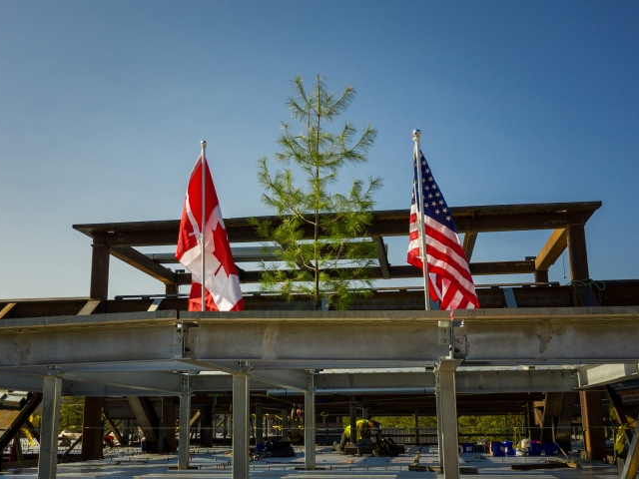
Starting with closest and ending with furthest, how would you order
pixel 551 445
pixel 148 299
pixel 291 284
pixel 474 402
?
pixel 291 284
pixel 148 299
pixel 551 445
pixel 474 402

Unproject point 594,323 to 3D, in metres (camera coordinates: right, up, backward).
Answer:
(4.50, -1.38, -12.03)

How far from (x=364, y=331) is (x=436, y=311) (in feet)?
4.22

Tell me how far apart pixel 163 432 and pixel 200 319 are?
23.2m

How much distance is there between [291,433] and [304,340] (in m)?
35.6

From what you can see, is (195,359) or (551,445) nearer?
(195,359)

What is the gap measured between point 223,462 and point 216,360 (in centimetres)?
1532

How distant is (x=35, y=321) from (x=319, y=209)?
6.93 meters

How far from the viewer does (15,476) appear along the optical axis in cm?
1980

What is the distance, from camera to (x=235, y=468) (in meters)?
13.7

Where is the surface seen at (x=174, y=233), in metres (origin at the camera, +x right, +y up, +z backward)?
(-5.01, 0.22, -25.19)

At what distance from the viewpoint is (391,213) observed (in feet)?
76.0

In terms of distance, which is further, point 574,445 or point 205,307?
point 574,445

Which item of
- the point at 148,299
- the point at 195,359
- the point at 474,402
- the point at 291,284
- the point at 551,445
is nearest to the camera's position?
the point at 195,359

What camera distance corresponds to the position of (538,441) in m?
31.7

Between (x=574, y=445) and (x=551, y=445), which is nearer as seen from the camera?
(x=551, y=445)

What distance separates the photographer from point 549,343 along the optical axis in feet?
39.6

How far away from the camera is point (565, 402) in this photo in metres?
26.7

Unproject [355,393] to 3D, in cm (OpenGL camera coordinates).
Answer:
(138, -584, -2775)

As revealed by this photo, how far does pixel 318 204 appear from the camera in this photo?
1672 centimetres

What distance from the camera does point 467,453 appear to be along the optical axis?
3344cm

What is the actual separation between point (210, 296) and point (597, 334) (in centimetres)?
706

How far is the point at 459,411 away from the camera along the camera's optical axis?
43425mm
